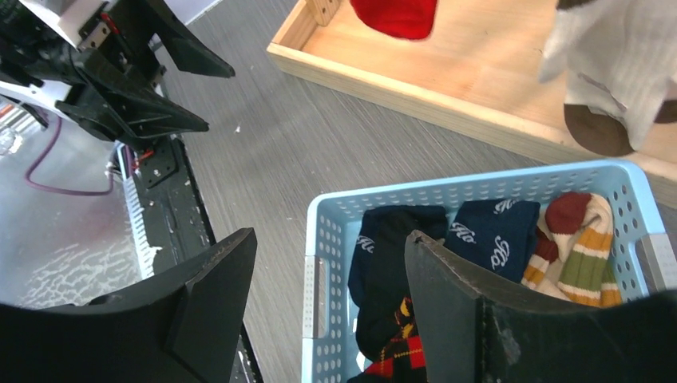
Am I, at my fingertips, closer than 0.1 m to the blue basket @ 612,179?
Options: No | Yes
No

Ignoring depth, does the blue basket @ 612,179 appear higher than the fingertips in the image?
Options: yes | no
yes

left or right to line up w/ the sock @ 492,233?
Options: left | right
right

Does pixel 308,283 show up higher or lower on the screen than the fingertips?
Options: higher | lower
lower

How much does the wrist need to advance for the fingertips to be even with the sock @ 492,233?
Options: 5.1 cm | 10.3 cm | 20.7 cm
10.3 cm

